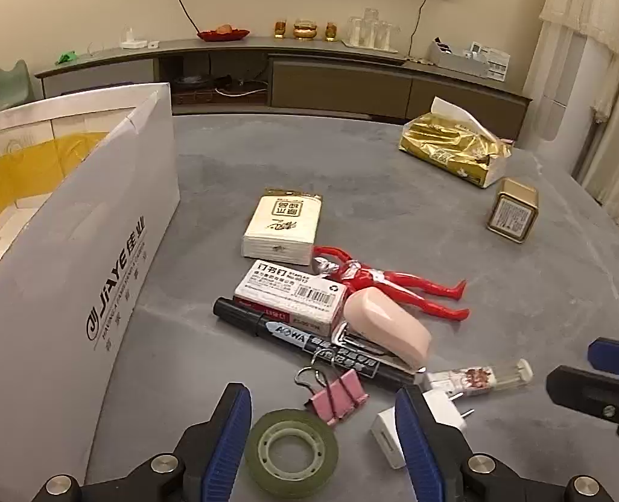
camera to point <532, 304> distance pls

Around 10.9 inches.

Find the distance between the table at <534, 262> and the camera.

Around 12.8 inches.

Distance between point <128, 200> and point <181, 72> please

The distance is about 68.2 inches.

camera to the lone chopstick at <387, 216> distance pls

There isn't a lone chopstick in this view.

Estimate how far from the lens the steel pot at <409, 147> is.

No steel pot in view, so I can't say.

